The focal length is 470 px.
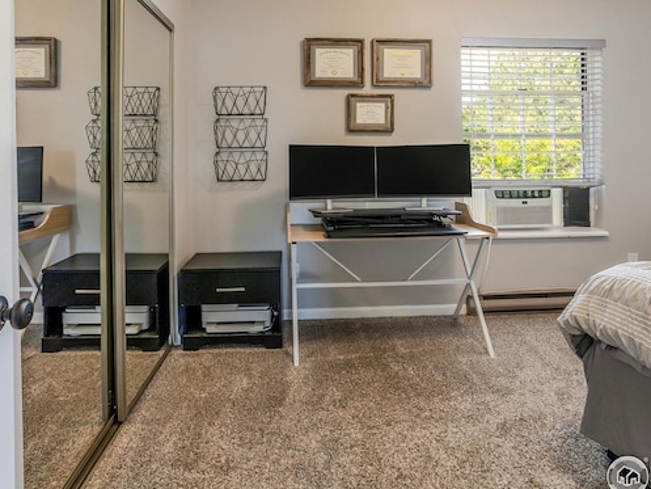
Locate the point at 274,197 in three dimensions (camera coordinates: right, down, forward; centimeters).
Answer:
(-36, -33, 332)

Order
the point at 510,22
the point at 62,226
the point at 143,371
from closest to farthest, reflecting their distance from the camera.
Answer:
1. the point at 62,226
2. the point at 143,371
3. the point at 510,22

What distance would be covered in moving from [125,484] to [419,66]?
296 cm

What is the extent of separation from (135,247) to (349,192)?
1368mm

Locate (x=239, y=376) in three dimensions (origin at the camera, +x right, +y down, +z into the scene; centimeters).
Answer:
(-44, 69, 245)

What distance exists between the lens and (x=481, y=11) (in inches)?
129

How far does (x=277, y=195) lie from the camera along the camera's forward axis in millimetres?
3322

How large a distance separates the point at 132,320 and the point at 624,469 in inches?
79.8

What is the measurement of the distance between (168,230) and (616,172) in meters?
3.19

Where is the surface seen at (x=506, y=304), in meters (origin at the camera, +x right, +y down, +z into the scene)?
(1.34, 0.45, 3.39)

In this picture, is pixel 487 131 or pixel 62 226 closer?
pixel 62 226

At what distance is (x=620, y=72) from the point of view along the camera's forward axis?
3.35 meters

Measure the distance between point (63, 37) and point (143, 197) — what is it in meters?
0.84

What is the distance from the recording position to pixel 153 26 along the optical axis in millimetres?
2439

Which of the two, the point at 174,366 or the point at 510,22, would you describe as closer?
the point at 174,366

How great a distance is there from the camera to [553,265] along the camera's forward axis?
347 cm

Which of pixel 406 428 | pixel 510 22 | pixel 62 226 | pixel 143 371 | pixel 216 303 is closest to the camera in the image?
pixel 62 226

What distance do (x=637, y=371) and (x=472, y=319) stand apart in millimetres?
1921

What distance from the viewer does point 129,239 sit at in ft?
6.77

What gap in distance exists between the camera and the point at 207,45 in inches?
127

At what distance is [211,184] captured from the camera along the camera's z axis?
10.8 ft

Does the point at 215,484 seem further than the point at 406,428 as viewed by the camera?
No

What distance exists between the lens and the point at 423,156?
3.01 metres
